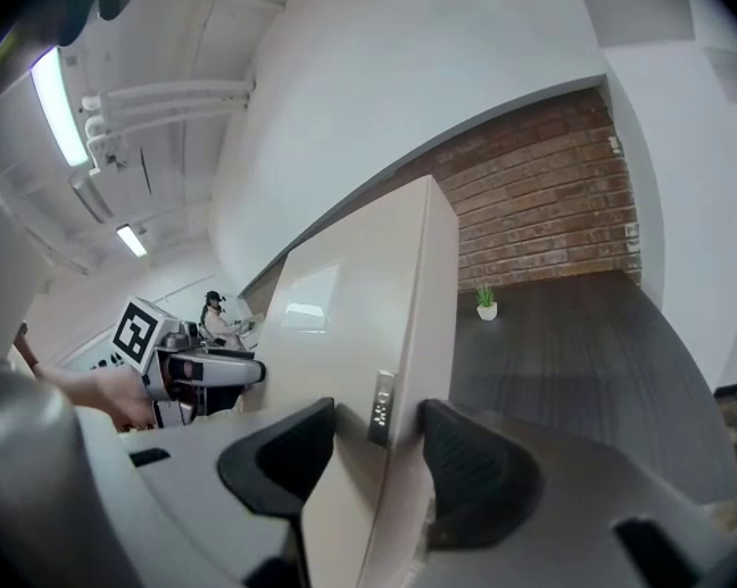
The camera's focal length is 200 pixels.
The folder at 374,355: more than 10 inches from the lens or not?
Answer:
no
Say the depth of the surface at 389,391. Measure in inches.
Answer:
The depth is 3.5 inches.
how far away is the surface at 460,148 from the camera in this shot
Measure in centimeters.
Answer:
Around 68.5 centimeters.
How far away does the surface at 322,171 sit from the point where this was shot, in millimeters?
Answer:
About 1041 millimeters from the camera.
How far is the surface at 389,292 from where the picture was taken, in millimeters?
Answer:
About 111 millimeters from the camera.
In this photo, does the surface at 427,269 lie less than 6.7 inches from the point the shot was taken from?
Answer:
yes
